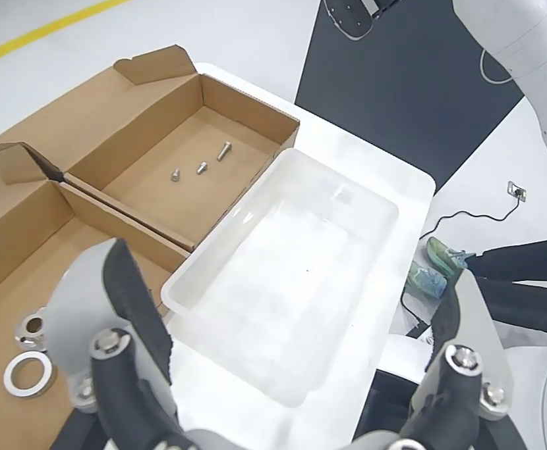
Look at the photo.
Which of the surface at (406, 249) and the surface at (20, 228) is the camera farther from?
The surface at (406, 249) is further away.
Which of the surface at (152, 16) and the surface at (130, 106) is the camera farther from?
The surface at (152, 16) is further away.
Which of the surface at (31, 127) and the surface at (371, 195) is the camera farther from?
The surface at (31, 127) is further away.
